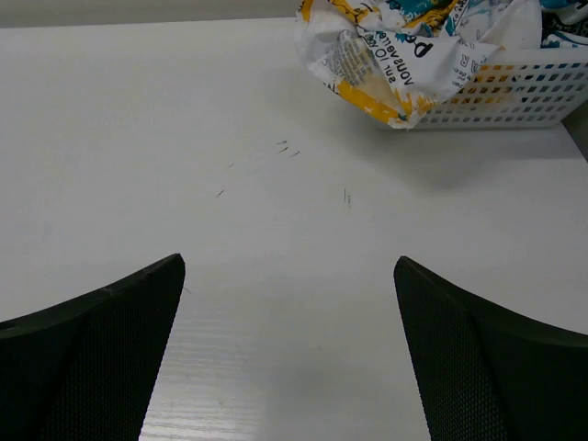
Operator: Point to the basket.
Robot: <514, 92>
